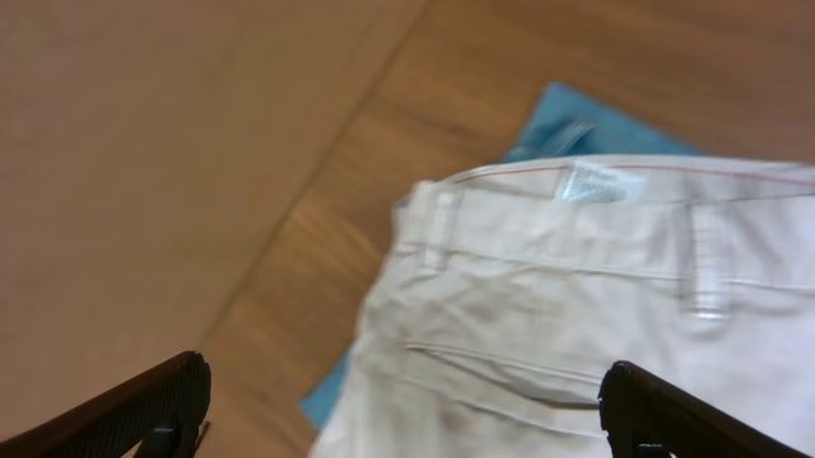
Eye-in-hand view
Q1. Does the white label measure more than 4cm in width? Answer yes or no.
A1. No

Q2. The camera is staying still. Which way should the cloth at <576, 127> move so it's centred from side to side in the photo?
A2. Left

